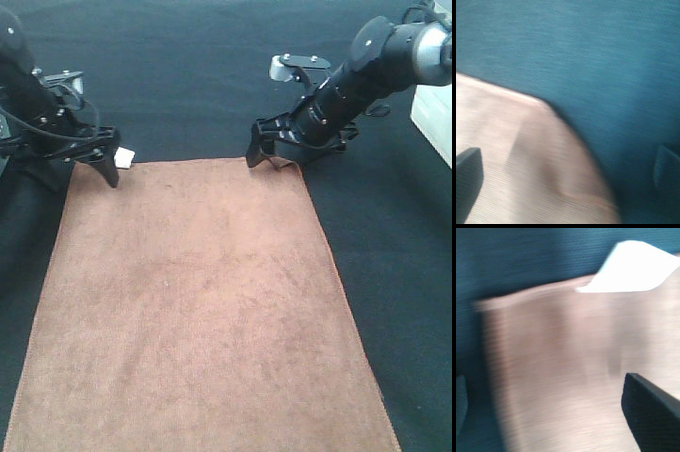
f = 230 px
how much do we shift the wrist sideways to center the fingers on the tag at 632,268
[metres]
right: 0.046 m

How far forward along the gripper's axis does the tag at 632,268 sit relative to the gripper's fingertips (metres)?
0.021 m

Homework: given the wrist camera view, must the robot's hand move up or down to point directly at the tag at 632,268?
up

